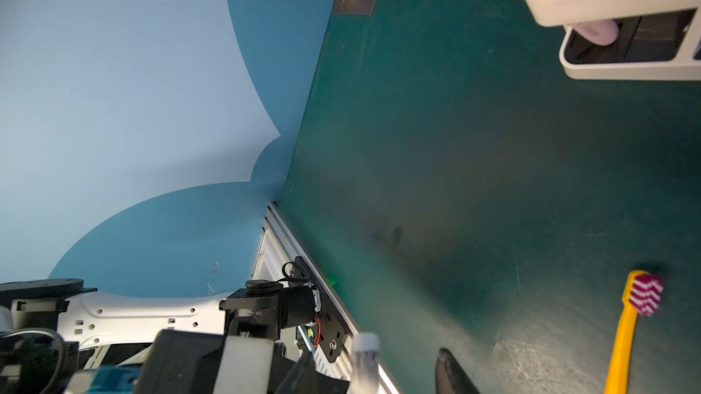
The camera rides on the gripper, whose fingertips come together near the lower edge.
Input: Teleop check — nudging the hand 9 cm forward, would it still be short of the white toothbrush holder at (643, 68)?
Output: Yep
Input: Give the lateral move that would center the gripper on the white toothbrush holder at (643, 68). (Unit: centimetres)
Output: 18.7 cm to the right
